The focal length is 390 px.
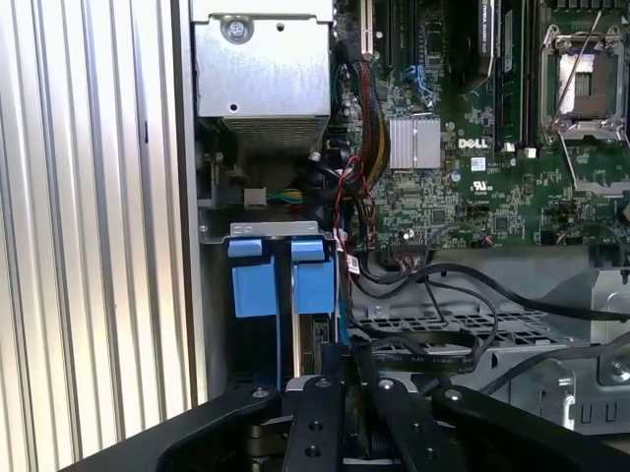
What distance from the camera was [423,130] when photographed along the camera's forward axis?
0.330 metres

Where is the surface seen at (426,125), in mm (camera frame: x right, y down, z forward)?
(95, -99, 330)

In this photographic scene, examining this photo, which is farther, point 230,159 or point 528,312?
point 528,312

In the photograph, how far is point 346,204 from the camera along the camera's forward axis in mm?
291

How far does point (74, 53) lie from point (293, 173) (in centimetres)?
21.0

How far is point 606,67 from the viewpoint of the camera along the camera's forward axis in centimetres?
34.4

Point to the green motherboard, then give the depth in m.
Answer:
(463, 187), 0.344 m

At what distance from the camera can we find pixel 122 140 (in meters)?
0.331

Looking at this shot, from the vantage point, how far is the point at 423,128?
33.0 centimetres

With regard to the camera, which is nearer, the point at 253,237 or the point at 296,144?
the point at 253,237

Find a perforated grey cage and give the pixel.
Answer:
(442,325)

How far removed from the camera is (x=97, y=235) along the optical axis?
1.095 ft

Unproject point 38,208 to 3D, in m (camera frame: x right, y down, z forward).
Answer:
(-0.233, -0.027, 0.327)

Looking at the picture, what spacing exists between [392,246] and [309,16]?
0.204m

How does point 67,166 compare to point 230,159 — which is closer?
point 230,159

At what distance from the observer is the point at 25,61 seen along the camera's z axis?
1.044 feet

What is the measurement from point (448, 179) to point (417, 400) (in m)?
0.277

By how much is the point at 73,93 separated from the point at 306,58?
0.808ft

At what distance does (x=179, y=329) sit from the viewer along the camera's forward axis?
0.346 m
